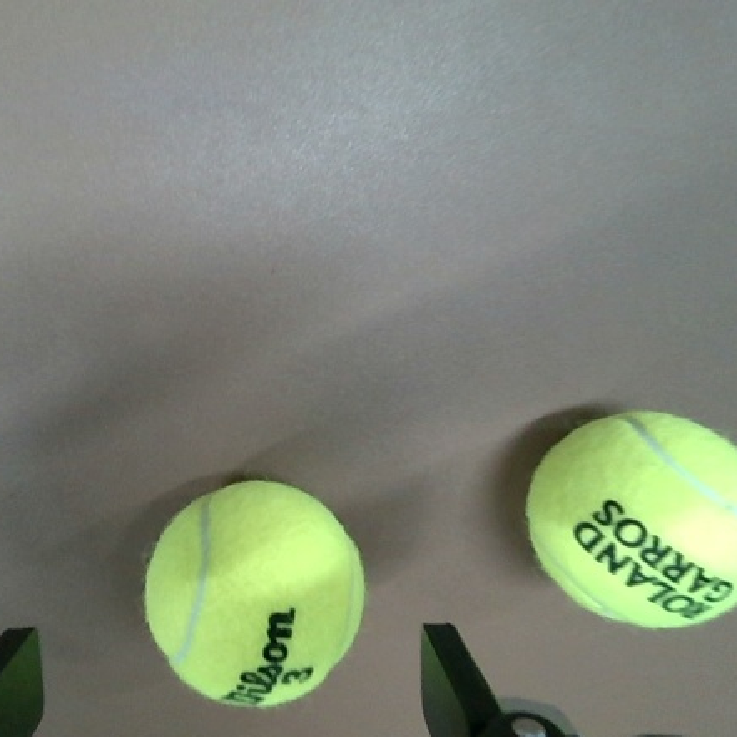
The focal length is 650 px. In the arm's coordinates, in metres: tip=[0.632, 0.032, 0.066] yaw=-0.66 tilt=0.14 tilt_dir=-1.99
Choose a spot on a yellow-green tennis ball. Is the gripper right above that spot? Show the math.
Yellow-green tennis ball: pixel (254, 584)
Spot straight below the gripper: (232, 614)
Offset right in the picture ≈ 0.006 m
Offset up in the picture ≈ 0.007 m
Picture right, in the arm's axes = (cos(yaw), sin(yaw)) = (cos(-0.66), sin(-0.66)) = (0.790, -0.613)
Picture up, in the arm's axes = (-sin(yaw), cos(yaw)) = (0.613, 0.790)
Move = offset right × picture right + offset up × picture up = 0.006 × (0.790, -0.613) + 0.007 × (0.613, 0.790) = (0.009, 0.002) m
Goal = tip + move = (0.632, 0.032) + (0.009, 0.002) = (0.641, 0.034) m
Length of the move = √(0.009² + 0.002²) = 0.009 m
Lined up (within 0.02 m)? 0.009 < 0.02, so yes
